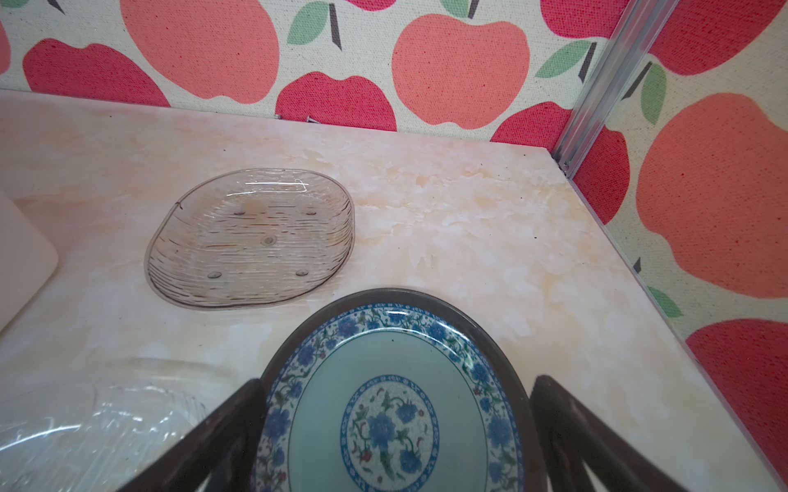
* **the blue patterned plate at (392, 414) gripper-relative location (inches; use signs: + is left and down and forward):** [+0.1, +2.6, +1.4]
